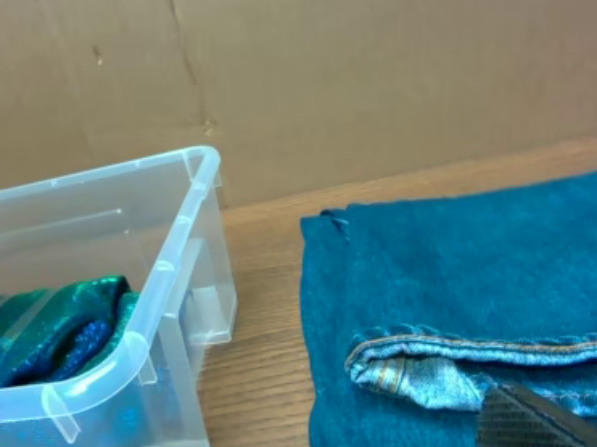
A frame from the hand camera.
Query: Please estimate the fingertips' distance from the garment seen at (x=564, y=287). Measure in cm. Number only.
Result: 28.0
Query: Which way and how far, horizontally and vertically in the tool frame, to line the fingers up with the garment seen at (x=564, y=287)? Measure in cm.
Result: 18.9 to the right, 9.0 down
